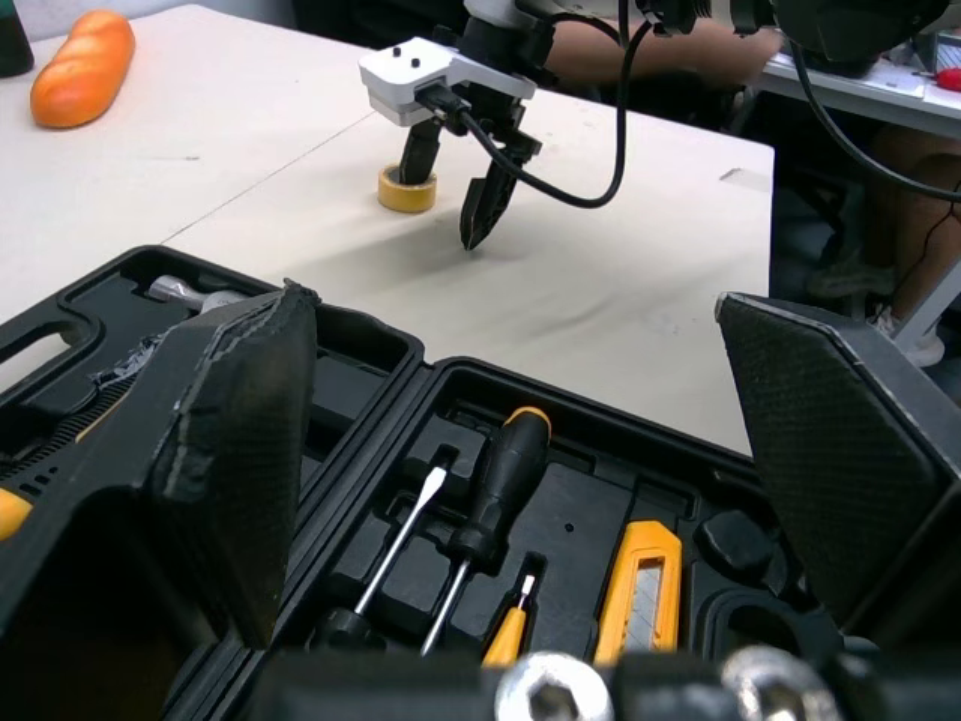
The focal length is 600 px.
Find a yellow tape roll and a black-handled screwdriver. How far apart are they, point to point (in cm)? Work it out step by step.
Yellow tape roll: at (406, 199), depth ≈ 45.9 cm
Black-handled screwdriver: at (512, 472), depth ≈ 24.7 cm
Gap across the image ≈ 18.4 cm
Depth gap = 45.9 - 24.7 = 21.2 cm
Distance = √(gap across the image² + depth gap²) = √(18.4² + 21.2²) = 28.1 cm
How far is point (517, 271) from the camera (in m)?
0.421
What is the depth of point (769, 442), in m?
0.084
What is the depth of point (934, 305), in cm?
114.9
